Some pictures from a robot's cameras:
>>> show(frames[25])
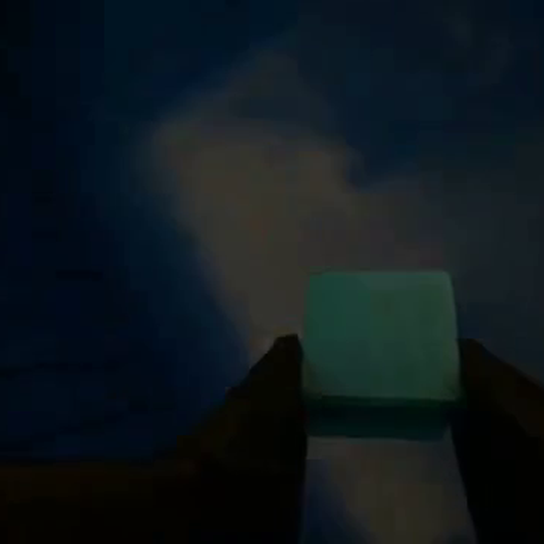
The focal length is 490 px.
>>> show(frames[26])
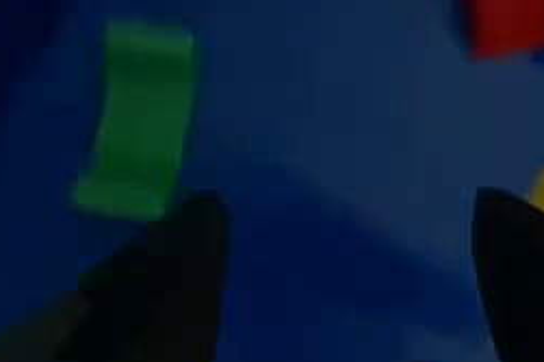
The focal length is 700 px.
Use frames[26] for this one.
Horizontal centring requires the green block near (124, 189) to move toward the right.
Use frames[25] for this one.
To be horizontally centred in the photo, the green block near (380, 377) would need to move left.
